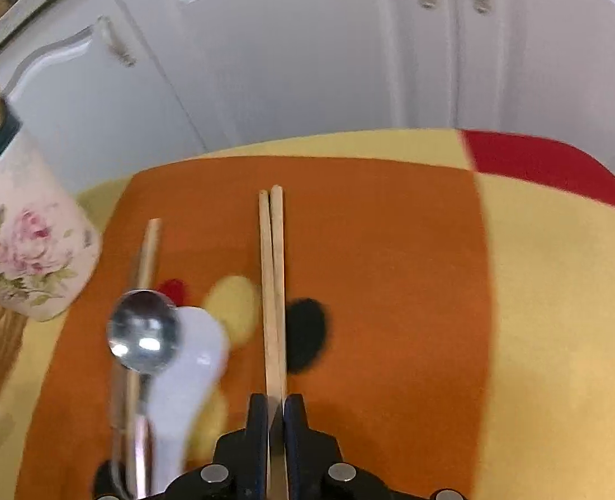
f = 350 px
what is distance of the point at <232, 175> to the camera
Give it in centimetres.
23.1
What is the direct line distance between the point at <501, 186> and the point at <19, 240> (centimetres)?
28.2
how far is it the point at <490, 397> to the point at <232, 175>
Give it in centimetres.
20.2
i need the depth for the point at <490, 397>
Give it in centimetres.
11.9
